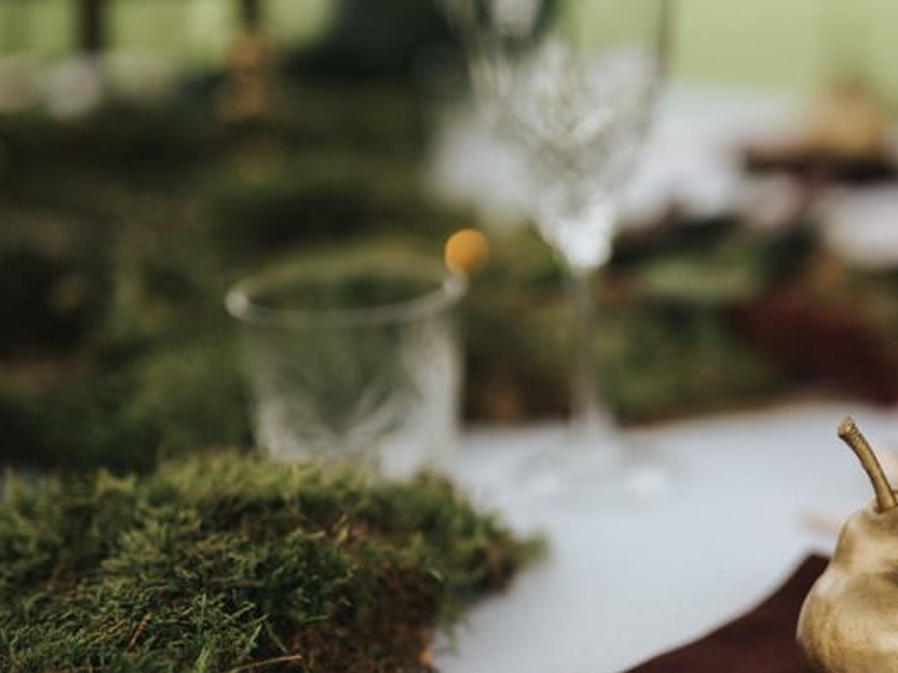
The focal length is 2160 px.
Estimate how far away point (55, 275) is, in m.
1.05
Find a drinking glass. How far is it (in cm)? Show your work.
Pixel: (354, 359)
Edges: (234, 286), (456, 426)
Size in the image = sqrt((456 - 234)^2 + (426 - 286)^2) = 262 px
True size: about 9.9 cm
Distance = focal length * true size / size in the image = 2160 * 9.9 / 262 = 81.6 cm
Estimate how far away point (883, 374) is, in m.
0.96
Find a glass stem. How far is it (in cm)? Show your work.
Pixel: (586, 361)
Edges: (579, 267), (591, 439)
Size in the image = sqrt((591 - 579)^2 + (439 - 267)^2) = 172 px
True size: about 7.2 cm
Distance = focal length * true size / size in the image = 2160 * 7.2 / 172 = 90.4 cm
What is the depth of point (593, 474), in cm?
86.9
